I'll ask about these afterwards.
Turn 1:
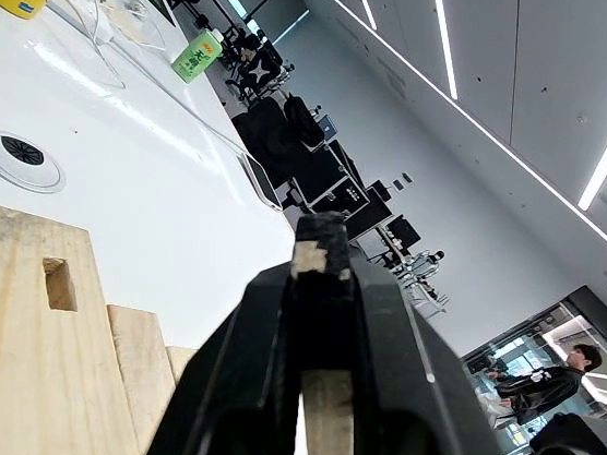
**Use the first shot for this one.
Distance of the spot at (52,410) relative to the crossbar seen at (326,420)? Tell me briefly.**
Just about 14.4 cm.

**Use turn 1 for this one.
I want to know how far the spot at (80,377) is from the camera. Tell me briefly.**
17.1 cm.

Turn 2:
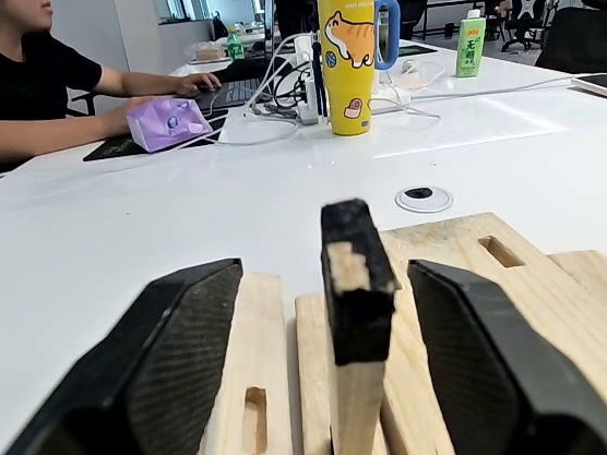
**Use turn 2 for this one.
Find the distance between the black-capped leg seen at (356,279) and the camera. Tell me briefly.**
6.3 cm.

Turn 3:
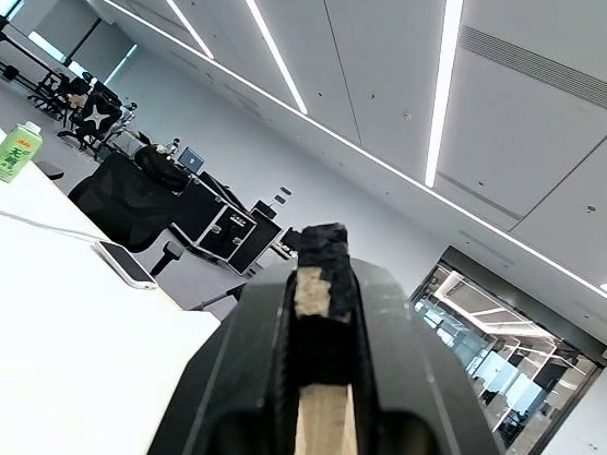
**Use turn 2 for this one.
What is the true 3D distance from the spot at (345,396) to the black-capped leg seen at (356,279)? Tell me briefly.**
About 3.1 cm apart.

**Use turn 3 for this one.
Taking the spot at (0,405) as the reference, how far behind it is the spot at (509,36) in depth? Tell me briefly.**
Estimated 159.2 cm.

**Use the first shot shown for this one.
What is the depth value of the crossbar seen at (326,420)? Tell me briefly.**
Roughly 7.9 cm.

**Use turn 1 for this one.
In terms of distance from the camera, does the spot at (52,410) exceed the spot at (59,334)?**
No

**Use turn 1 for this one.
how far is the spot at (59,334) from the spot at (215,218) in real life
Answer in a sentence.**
It comes to 31.6 cm.

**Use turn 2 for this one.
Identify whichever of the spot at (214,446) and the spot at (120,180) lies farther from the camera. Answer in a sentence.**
The spot at (120,180) is the more distant one.

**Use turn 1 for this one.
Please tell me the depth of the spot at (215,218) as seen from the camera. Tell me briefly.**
48.6 cm or so.

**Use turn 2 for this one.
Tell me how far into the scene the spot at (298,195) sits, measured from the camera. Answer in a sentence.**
Its depth is about 39.8 cm.

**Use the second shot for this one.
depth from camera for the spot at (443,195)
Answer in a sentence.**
The camera is 34.9 cm from the spot at (443,195).

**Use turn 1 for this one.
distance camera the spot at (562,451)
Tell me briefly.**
18.6 cm or so.

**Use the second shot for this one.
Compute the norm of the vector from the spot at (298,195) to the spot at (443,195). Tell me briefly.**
Approximately 16.3 cm.

